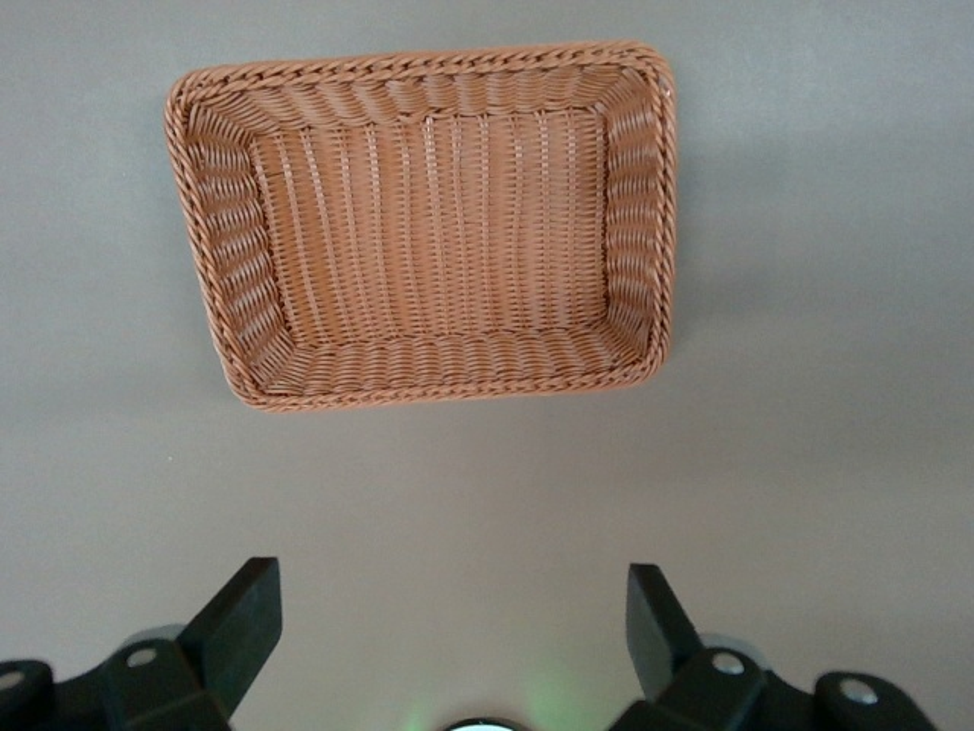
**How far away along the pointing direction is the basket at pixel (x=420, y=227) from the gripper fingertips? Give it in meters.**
0.322

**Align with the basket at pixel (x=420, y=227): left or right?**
left

